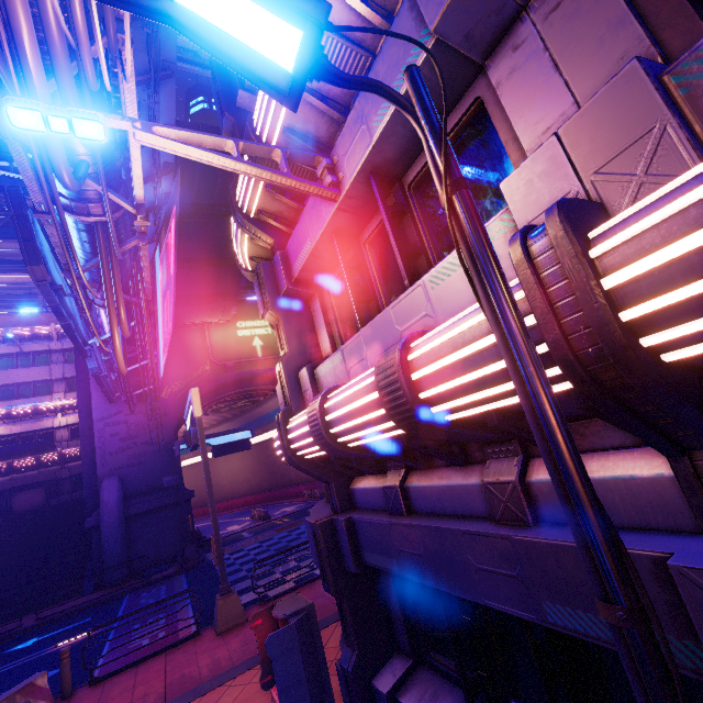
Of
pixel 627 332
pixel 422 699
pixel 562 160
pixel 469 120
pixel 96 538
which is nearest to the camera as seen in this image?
pixel 627 332

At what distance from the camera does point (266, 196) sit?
645 cm

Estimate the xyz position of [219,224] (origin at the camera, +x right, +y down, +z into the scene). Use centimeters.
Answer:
(-645, -618, 1712)

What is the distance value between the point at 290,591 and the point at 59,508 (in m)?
26.1

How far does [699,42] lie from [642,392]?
65.3 inches

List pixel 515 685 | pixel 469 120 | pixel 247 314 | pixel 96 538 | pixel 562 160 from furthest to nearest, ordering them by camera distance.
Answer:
pixel 247 314 > pixel 96 538 > pixel 515 685 > pixel 469 120 > pixel 562 160

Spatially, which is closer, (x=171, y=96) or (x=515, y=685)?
(x=515, y=685)

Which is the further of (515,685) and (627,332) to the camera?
(515,685)

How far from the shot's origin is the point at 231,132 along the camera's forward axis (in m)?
7.88

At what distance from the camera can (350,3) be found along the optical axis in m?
3.80

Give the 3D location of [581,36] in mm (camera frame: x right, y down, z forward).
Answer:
(1574, -2153, 2404)

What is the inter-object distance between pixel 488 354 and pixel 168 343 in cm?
2406

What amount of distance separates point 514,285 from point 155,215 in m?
15.0

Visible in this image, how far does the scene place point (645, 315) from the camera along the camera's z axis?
1507 millimetres

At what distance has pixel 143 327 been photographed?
1343cm

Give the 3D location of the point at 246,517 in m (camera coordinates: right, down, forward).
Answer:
(-10.59, 16.79, 35.47)

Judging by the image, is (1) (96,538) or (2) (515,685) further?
(1) (96,538)

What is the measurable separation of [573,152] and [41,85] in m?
5.25

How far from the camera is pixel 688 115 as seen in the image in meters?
1.70

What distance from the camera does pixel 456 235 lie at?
1.70 meters

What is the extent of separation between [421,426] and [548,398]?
1568 mm

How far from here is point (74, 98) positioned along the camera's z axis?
454 centimetres

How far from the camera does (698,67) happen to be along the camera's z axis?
1652 mm
